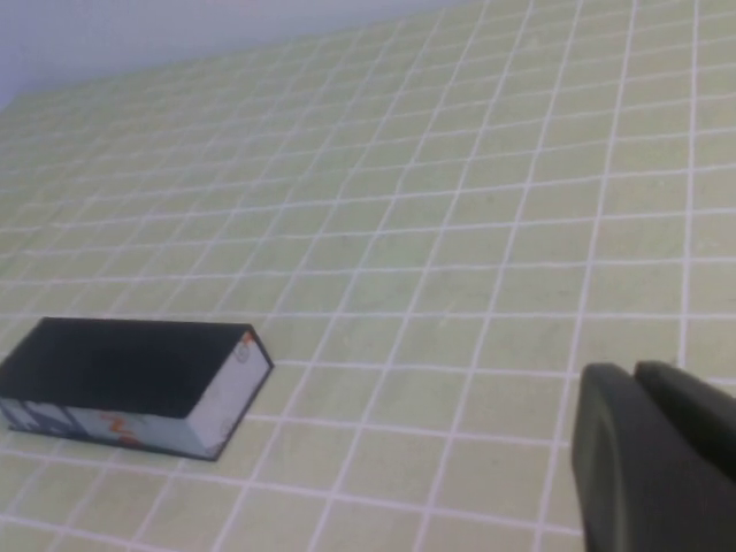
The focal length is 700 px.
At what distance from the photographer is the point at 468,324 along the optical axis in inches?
16.13

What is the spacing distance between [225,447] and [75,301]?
10.33 inches

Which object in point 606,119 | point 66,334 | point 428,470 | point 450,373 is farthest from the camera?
point 606,119

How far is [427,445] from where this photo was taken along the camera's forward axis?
0.350 meters

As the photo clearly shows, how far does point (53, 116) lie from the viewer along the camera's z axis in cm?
103.5

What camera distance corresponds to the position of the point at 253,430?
1.296ft

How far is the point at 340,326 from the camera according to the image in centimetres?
44.6

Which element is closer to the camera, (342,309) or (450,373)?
(450,373)

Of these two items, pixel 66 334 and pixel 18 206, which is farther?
pixel 18 206

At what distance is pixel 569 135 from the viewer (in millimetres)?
532

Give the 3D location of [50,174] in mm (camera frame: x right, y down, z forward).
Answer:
(-381, -141, 850)

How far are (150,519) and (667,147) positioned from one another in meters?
0.401

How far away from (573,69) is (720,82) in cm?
13.0

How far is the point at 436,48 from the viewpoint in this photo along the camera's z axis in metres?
0.756

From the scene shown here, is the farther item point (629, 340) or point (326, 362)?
point (326, 362)

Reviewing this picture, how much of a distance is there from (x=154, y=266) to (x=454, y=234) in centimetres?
26.0

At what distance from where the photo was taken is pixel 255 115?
30.74 inches

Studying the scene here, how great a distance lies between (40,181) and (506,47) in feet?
1.834

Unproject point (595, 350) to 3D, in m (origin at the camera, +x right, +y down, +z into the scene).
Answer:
(0.119, 0.031, 0.364)

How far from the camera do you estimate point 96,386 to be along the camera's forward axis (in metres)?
0.403

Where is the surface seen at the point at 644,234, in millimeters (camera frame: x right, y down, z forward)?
(167, -34, 420)

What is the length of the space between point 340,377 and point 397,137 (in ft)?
0.956

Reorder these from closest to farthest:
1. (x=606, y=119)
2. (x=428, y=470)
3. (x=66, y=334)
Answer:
(x=428, y=470), (x=66, y=334), (x=606, y=119)
